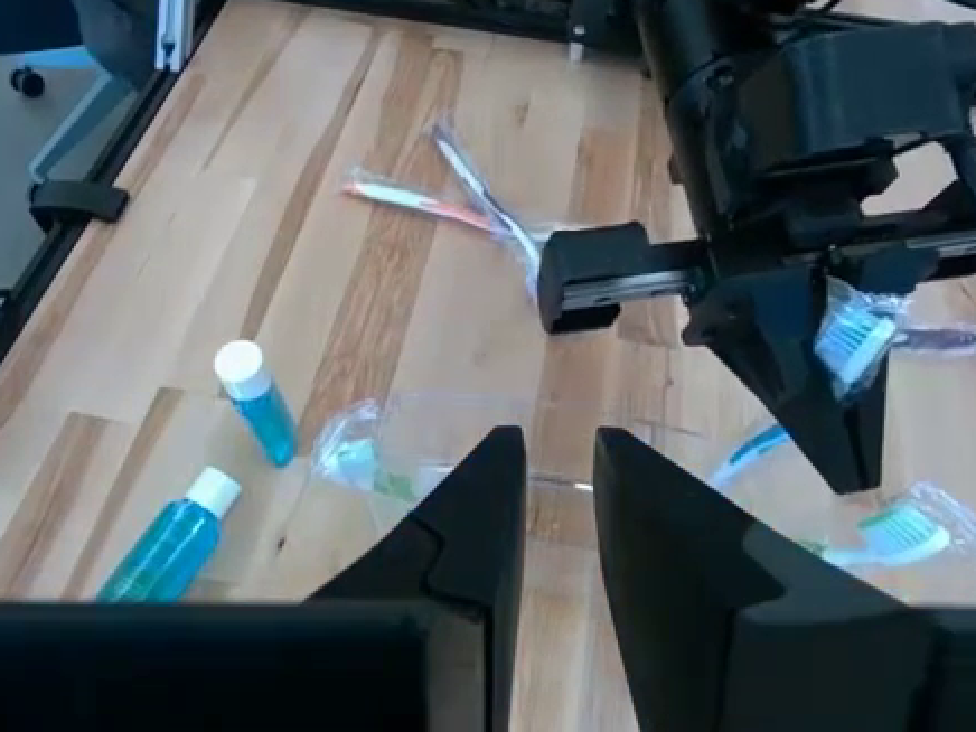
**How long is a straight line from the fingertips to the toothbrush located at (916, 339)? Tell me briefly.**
My estimate: 17.6 inches.

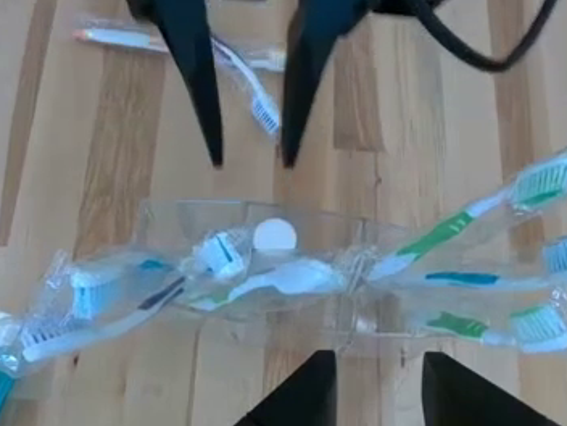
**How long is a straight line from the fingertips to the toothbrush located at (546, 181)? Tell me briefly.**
My estimate: 5.2 inches.

